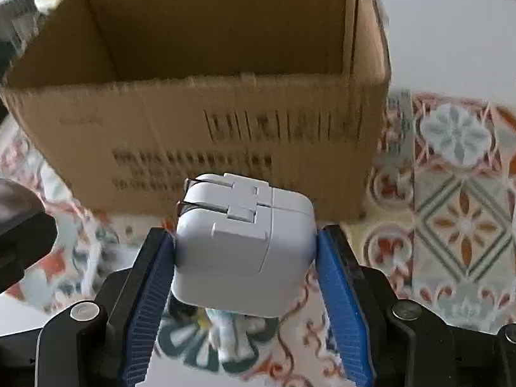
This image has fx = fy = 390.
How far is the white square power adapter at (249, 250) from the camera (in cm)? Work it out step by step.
Actual size ~ 4.2 cm
Endpoints: (175, 229), (308, 268)
Apparent size = sqrt((308 - 175)**2 + (268 - 229)**2) = 139 px
Depth = focal length * actual size / apparent size = 390 * 4.2 / 139 = 11.8 cm
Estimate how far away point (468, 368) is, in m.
0.063
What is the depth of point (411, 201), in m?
0.300
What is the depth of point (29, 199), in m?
0.128
